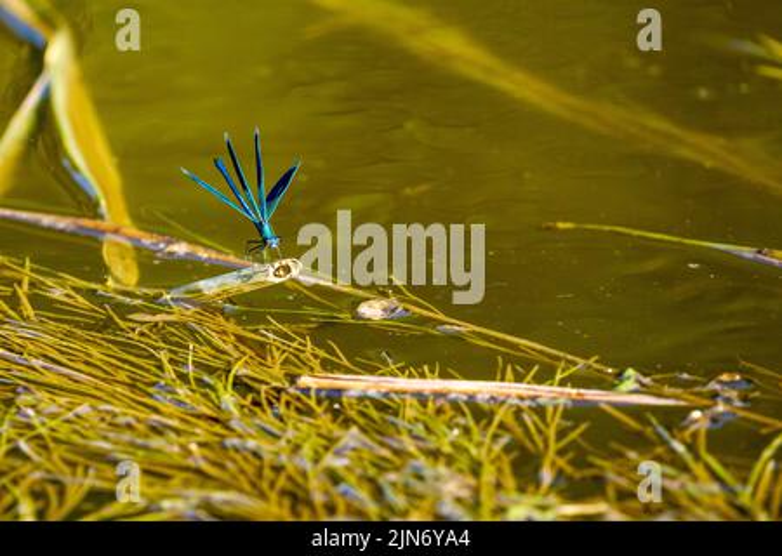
Hey, which is nearer the camera, the brown stick at 473,390 or the damselfly? Answer in JSON.
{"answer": "brown stick"}
The damselfly — how long is it, in cm? Answer in JSON.
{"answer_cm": 4.5}
Could you tell me the width of the brown stick at 473,390, in cm? Answer in JSON.
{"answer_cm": 0.5}
how long the brown stick at 473,390 is, in cm? Answer in JSON.
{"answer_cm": 11.4}
Calculate the distance from the brown stick at 473,390 to the damselfly at 247,198. Give it in cm. Answer in JSON.
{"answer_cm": 15.6}
